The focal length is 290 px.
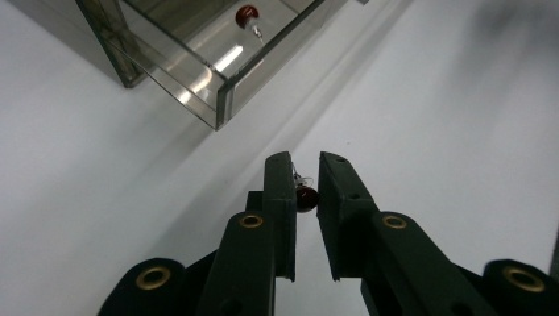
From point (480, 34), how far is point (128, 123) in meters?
0.258

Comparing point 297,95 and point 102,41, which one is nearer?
point 102,41

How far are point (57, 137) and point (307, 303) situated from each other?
0.148 metres

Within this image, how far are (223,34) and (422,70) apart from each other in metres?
0.137

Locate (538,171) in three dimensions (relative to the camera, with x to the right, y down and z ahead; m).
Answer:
(0.168, 0.009, 0.185)

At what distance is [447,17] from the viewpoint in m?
0.221

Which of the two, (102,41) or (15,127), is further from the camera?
(15,127)

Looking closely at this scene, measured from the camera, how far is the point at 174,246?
0.442ft

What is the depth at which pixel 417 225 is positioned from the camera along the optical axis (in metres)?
0.069

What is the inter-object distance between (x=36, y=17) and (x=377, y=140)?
0.210 meters

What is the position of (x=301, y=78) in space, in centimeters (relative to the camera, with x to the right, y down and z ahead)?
(1.3, -5.0, 17.9)

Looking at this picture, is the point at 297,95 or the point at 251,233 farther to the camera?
the point at 297,95

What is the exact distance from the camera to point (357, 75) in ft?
0.616

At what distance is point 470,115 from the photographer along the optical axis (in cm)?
19.2

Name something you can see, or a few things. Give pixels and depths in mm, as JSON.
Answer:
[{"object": "small red bulb", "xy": [306, 198], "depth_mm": 93}]

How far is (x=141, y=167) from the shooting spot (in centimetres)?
14.4

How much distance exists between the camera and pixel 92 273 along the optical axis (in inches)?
4.94

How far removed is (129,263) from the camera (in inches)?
5.09
